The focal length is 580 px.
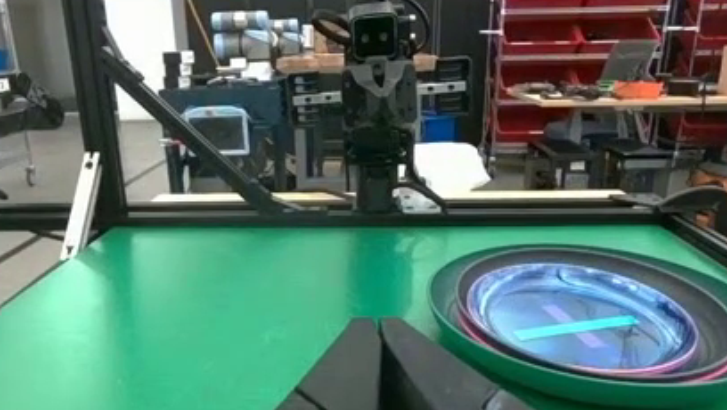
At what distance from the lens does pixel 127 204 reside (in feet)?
2.546

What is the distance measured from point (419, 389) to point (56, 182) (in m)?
4.431

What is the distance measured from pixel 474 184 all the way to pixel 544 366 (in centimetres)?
214.5

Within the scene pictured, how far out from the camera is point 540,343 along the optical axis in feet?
1.365

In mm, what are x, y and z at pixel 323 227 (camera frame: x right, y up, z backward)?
(-54, -30, -756)

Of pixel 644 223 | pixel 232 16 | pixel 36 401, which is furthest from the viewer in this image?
pixel 232 16

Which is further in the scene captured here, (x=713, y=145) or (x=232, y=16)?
(x=713, y=145)

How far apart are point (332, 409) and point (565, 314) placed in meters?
0.429

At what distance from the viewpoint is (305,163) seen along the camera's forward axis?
301.1cm

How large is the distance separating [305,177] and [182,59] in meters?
0.847

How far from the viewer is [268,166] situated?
319.5 centimetres

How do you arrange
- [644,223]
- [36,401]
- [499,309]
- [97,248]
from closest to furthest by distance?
1. [36,401]
2. [499,309]
3. [97,248]
4. [644,223]

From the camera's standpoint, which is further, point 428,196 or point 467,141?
point 467,141

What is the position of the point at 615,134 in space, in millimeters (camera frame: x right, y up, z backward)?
(1383, 383, -3323)

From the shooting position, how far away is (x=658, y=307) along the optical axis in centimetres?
46.9

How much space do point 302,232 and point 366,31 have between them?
0.867 feet

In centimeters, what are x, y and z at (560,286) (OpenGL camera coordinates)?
(16.6, -7.0, -50.1)

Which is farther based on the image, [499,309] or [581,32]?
[581,32]

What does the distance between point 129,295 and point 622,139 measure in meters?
3.068

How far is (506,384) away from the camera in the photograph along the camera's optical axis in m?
0.411

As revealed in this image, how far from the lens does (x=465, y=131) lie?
4.573m

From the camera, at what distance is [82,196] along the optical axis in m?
0.701

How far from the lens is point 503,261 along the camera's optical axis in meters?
0.530
